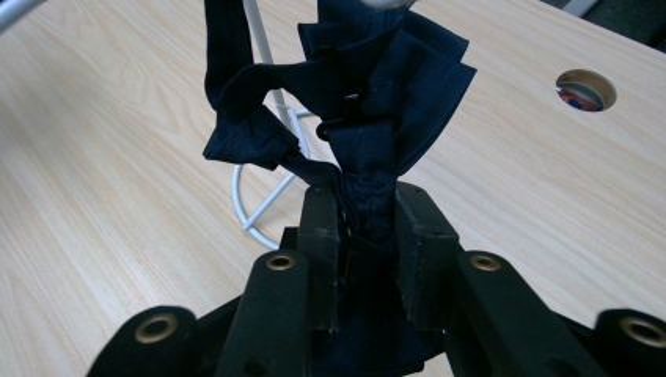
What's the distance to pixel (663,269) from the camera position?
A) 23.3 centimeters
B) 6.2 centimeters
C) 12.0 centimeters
A)
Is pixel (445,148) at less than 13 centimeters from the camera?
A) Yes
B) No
B)
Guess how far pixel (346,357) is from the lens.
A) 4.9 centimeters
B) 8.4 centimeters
B)
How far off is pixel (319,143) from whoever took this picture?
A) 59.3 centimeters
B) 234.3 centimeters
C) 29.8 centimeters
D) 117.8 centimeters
C)
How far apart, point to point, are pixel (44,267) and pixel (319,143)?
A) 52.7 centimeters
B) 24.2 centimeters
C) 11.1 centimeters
B)
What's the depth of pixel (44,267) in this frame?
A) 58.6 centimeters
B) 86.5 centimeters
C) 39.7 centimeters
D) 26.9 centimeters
D)
